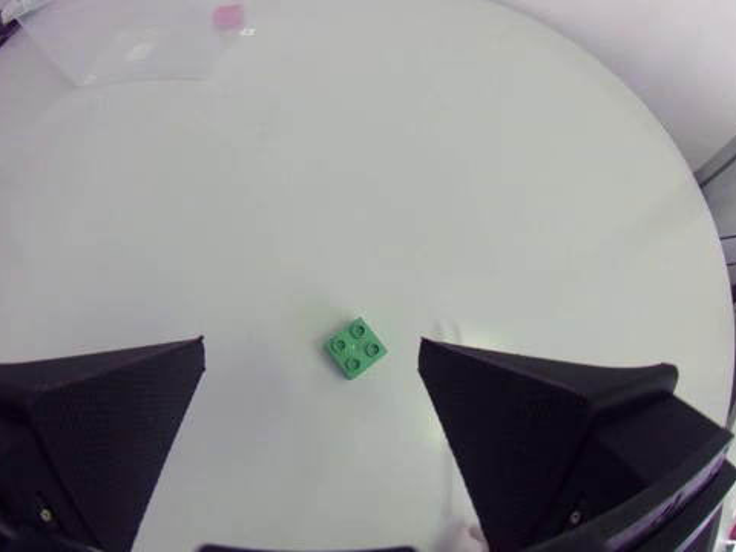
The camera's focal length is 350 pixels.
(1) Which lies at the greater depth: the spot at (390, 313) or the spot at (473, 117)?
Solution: the spot at (473, 117)
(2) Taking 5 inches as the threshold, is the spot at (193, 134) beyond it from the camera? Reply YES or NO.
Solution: YES
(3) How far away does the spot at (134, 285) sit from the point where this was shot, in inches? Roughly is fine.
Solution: about 10 inches
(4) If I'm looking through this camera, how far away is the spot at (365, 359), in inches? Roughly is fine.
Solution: about 9 inches
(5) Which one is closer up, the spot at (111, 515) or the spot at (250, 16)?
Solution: the spot at (111, 515)
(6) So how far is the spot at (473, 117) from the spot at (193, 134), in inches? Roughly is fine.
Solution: about 11 inches
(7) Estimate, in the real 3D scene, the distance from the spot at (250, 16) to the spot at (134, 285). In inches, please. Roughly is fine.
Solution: about 15 inches
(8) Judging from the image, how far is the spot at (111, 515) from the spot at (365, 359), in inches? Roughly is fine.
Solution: about 8 inches
